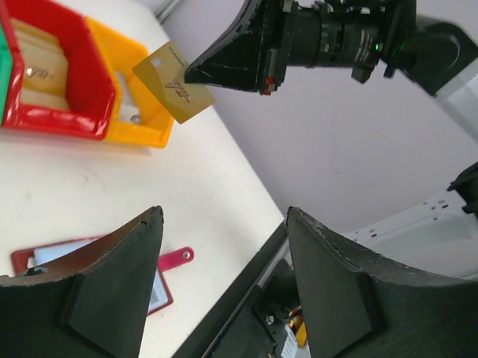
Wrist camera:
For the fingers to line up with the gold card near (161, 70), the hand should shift 6.8 cm to the left.
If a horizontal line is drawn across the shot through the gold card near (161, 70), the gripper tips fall below it.
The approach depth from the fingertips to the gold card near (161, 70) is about 21.0 cm.
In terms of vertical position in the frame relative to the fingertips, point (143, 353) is further down.
